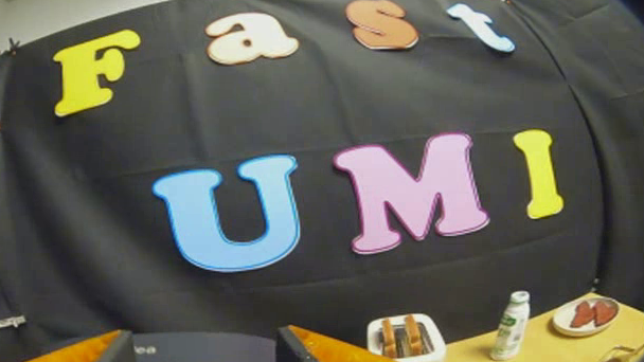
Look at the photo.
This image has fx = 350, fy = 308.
(1) Kindly provide the distance between the surface at <125, 219> and the surface at <176, 215>. Roughly is fine.
Solution: Around 0.14 m
(2) Distance of the surface at <450, 297> from the lens? Roughly is fine.
Solution: Around 0.78 m
(3) From where this photo was taken, how far away is the surface at <221, 164>? Roughly is fine.
Solution: Around 0.76 m
(4) Let me know the depth of the surface at <176, 215>. Roughly is fine.
Solution: Around 0.73 m
(5) Could you estimate how far the surface at <454, 326> is from the camera? Roughly is fine.
Solution: Around 0.78 m
(6) Depth to the surface at <123, 159>, please. Roughly is fine.
Solution: Around 0.72 m
(7) For the log: distance between the surface at <454, 326> and the surface at <244, 236>? Roughly is fine.
Solution: Around 0.63 m
(8) What distance is the surface at <125, 219> from the camera at? Roughly is fine.
Solution: Around 0.71 m
